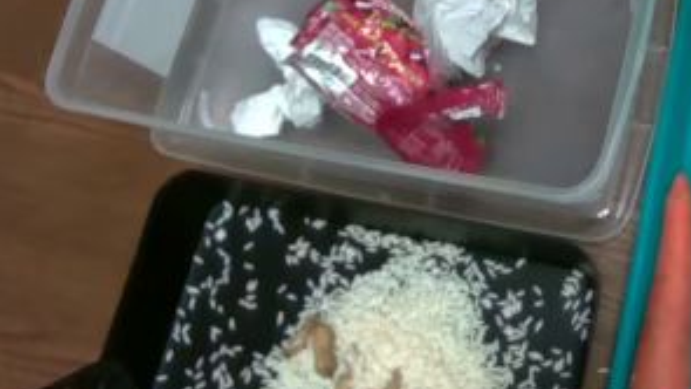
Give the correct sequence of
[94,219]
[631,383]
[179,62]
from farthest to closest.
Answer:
[94,219] > [179,62] > [631,383]

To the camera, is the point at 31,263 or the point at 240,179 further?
the point at 31,263

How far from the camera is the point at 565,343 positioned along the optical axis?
0.392 m

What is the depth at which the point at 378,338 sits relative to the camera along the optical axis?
43.2 cm

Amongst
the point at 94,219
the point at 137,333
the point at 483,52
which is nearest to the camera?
the point at 483,52

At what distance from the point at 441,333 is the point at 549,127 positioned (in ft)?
0.426

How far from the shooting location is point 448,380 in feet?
1.347

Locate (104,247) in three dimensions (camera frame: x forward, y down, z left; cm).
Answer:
(53.7, 3.3, 15.1)

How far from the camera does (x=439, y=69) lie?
16.45 inches

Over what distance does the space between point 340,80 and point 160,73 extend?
13.5cm

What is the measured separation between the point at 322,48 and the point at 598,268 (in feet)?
0.636

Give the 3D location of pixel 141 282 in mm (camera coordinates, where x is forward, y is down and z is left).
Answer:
(474, 49, 113)

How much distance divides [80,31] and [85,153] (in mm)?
134

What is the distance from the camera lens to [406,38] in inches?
16.56

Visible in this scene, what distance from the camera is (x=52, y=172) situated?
573 mm

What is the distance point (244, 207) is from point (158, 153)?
0.082 meters

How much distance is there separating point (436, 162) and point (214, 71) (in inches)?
7.47

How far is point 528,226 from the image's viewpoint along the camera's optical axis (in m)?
0.411

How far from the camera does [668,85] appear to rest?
1.251 ft

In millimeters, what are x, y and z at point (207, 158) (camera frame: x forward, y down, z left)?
(506, -24, 84)

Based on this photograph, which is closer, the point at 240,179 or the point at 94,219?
the point at 240,179

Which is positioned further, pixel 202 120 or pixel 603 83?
pixel 202 120

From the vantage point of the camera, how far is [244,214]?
0.495 meters
